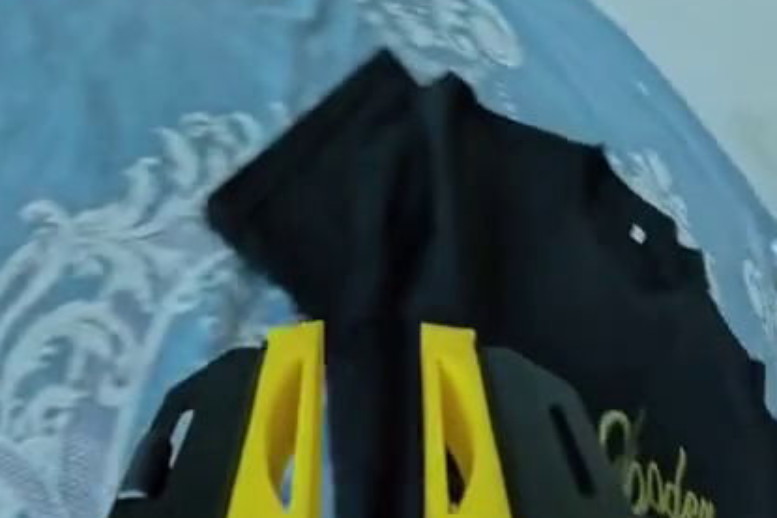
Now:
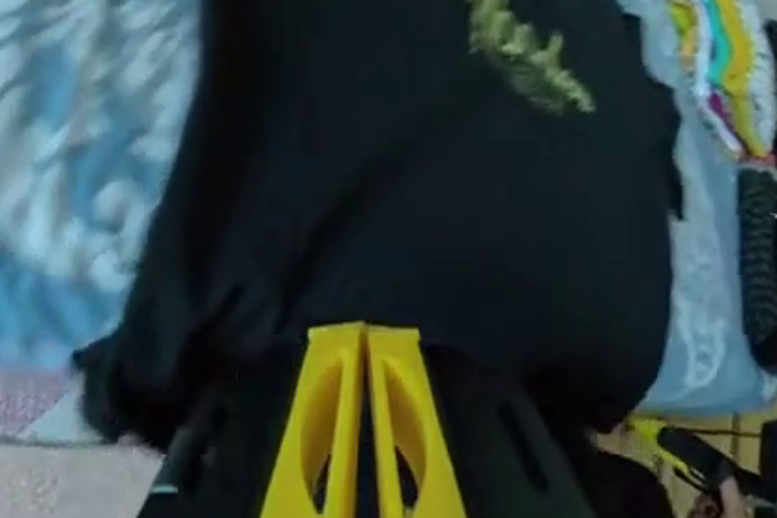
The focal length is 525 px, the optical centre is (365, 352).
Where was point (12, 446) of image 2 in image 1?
out of view
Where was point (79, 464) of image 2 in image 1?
out of view
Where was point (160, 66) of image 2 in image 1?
out of view
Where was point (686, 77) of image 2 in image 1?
out of view
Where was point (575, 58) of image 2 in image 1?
[694, 477]
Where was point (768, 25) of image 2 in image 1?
out of view
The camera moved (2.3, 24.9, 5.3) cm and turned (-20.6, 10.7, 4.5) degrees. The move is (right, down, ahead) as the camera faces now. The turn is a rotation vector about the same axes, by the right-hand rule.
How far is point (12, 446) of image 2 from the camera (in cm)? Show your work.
Same point in image 1: out of view, so can't triangulate
Estimated depth ≈ 72.7 cm
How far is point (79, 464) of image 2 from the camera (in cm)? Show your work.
Same point in image 1: out of view, so can't triangulate
Estimated depth ≈ 79.5 cm
